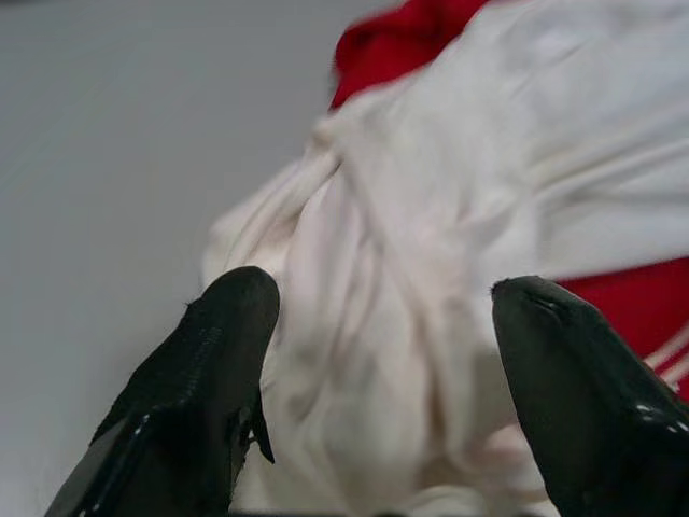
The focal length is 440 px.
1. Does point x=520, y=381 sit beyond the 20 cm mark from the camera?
no
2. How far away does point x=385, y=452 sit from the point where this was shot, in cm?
10.7
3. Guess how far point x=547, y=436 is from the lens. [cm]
7.5
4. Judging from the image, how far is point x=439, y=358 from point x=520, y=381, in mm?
31
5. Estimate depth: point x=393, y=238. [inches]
5.5
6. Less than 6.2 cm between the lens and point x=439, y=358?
no
